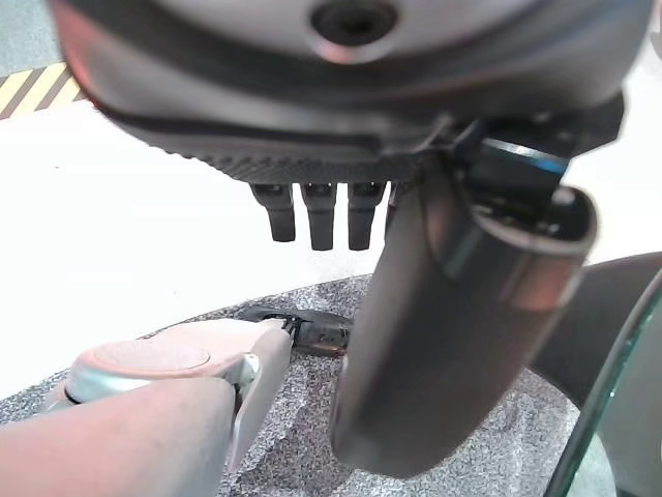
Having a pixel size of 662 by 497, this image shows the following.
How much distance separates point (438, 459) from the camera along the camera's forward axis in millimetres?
86

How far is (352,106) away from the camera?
0.164ft

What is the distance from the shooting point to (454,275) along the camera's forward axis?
5.1 centimetres

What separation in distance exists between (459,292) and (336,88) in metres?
0.038

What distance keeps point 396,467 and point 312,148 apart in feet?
0.301

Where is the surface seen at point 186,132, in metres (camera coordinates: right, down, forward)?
(-0.028, -0.024, 0.056)

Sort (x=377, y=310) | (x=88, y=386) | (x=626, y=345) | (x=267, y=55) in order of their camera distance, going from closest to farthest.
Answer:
(x=267, y=55) < (x=377, y=310) < (x=88, y=386) < (x=626, y=345)

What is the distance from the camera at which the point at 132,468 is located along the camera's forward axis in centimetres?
10.8

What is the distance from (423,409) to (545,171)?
0.055m

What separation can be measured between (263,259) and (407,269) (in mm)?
497

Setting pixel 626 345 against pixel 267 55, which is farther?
pixel 626 345

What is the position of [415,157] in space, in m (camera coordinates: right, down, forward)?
(0.014, -0.021, 0.061)

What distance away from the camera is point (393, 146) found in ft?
0.185

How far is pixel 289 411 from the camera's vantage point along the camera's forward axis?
1.644 feet

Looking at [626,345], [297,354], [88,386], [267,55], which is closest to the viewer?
[267,55]

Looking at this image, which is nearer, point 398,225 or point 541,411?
point 398,225

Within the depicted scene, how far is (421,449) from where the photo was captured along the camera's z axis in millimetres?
83

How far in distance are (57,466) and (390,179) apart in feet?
0.431

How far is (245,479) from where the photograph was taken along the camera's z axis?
1.565 ft

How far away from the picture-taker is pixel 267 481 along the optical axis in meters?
0.481

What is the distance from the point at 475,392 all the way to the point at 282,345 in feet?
0.887

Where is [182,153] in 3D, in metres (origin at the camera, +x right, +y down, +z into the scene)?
(-0.033, -0.023, 0.064)

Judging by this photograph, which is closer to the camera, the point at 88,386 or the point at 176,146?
the point at 176,146
